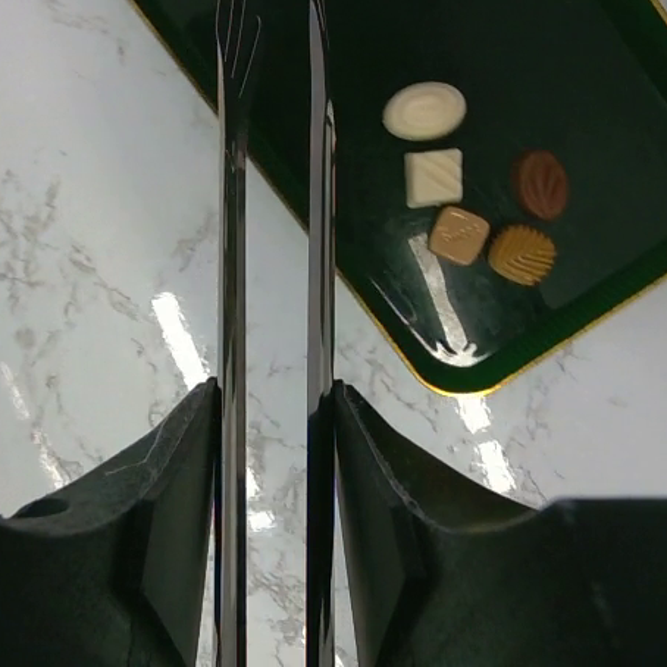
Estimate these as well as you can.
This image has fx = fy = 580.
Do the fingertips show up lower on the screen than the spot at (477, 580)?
No
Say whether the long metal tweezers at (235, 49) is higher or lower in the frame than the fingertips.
Higher
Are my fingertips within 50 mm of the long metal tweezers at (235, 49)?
No
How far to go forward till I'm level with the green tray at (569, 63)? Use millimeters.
187
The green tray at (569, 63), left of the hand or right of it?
right
